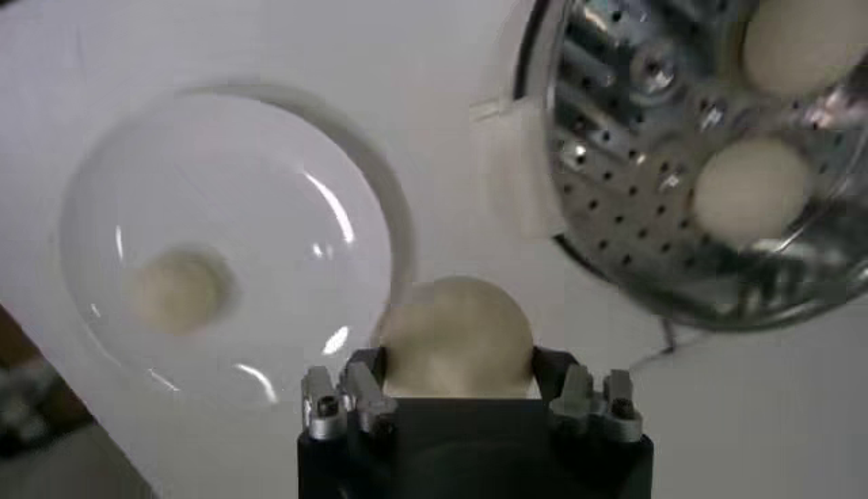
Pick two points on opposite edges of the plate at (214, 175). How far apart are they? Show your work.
Physical size: about 33.1 cm
Opposite edges: (91, 331), (357, 169)
Apparent size = sqrt((357 - 91)^2 + (331 - 169)^2) = 311 px
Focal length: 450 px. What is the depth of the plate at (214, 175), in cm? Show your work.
Depth = focal length * physical size / apparent size = 450 * 33.1 / 311 = 47.9 cm
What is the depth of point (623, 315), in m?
0.535
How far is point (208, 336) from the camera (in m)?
0.480
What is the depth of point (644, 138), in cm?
32.8
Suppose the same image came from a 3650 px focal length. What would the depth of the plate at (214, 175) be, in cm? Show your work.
Depth = focal length * physical size / apparent size = 3650 * 33.1 / 311 = 388.5 cm
